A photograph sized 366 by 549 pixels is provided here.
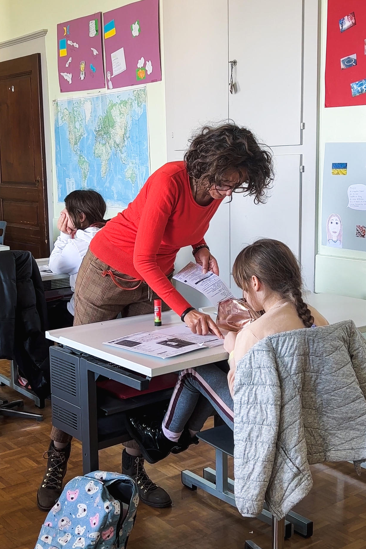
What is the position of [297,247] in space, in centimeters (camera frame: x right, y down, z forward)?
(56, -13, 344)

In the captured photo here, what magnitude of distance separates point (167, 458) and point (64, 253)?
1.16m

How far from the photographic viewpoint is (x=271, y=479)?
1.79 m

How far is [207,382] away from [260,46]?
206 cm

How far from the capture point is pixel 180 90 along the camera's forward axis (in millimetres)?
4074

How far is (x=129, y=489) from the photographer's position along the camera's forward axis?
212 centimetres

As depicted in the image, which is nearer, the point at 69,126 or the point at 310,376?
the point at 310,376

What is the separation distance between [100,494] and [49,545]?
23 cm

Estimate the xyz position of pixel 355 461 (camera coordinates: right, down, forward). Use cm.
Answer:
(47, 51, 190)

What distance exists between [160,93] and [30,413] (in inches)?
80.5

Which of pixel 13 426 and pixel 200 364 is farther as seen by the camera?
pixel 13 426

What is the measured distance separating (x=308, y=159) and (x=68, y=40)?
2478 millimetres

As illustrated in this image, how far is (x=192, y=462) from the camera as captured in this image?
3049 millimetres

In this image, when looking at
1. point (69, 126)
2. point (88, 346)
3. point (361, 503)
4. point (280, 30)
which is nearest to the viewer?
point (88, 346)

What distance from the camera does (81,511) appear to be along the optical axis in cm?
206

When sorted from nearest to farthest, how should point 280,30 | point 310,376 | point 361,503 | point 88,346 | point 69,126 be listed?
point 310,376
point 88,346
point 361,503
point 280,30
point 69,126

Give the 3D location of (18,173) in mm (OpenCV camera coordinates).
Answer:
(-1399, -859, 5915)

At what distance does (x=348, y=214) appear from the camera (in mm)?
3176

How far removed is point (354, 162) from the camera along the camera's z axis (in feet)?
10.2

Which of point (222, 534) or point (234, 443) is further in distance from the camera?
point (222, 534)

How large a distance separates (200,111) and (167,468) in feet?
6.56

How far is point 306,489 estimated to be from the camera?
176 cm

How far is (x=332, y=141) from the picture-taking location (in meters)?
3.20
